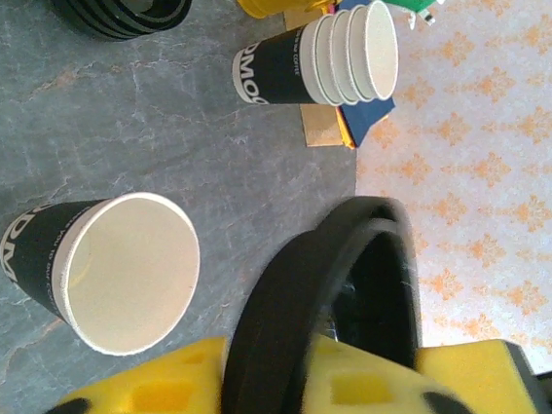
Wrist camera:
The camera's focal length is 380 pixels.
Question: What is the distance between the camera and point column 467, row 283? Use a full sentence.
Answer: The camera is separated from point column 467, row 283 by 27.5 in.

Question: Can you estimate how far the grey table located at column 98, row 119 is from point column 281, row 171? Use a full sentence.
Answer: The distance separating point column 281, row 171 and the grey table located at column 98, row 119 is roughly 10.6 in.

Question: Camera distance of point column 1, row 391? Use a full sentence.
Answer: The distance from the camera to point column 1, row 391 is 9.7 in.

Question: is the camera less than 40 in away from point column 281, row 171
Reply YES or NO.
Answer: YES

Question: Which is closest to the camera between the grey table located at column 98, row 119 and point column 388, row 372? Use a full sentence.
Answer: Comparing the grey table located at column 98, row 119 with point column 388, row 372, the nearer to the camera is point column 388, row 372.

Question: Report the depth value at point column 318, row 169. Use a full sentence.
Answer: By my estimate, point column 318, row 169 is 24.1 in from the camera.

